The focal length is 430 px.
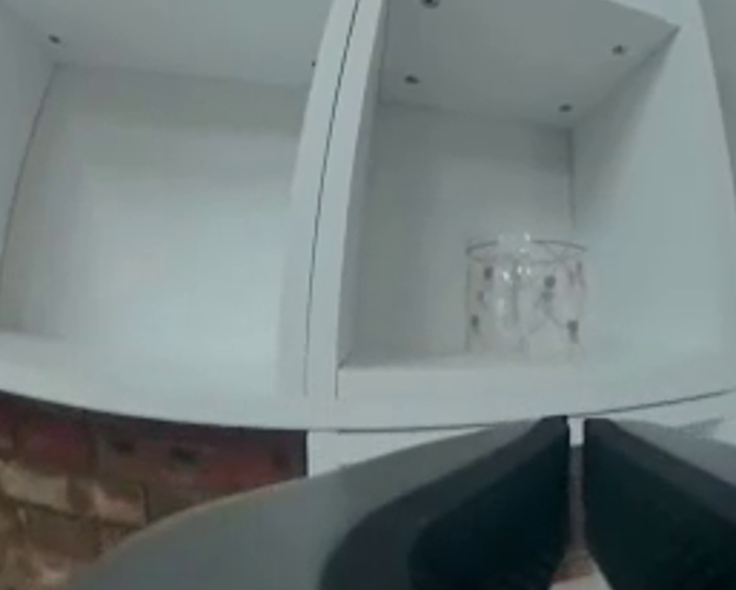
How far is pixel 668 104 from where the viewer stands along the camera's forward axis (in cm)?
28.9

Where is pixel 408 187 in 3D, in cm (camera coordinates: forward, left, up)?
(49.3, -4.1, 12.0)

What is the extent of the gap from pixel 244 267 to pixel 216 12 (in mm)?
248

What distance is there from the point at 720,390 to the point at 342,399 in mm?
249

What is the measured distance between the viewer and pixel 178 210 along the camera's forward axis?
19.47 inches

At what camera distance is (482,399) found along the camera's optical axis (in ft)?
0.779

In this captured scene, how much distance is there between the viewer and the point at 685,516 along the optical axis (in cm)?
6.2

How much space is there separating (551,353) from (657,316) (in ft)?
0.457

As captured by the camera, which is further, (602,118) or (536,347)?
(602,118)

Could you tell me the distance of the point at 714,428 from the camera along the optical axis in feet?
0.804

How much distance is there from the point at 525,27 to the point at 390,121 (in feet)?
0.683

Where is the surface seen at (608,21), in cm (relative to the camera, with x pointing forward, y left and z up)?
(28.3, -18.8, 23.8)

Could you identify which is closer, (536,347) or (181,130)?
(536,347)

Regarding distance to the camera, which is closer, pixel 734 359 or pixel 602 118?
pixel 734 359

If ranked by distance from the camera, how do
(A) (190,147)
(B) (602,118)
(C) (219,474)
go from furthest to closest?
(C) (219,474) → (A) (190,147) → (B) (602,118)

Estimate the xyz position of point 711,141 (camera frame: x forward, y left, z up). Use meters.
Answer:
(0.250, -0.262, 0.118)

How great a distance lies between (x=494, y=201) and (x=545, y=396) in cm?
31.0

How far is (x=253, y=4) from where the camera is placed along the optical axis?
36.0 centimetres

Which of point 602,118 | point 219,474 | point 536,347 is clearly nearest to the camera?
point 536,347

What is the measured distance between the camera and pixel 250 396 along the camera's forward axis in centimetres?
24.1

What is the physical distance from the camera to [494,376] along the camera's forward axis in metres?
0.240

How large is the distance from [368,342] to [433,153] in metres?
0.225

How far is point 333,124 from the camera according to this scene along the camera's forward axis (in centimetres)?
24.9
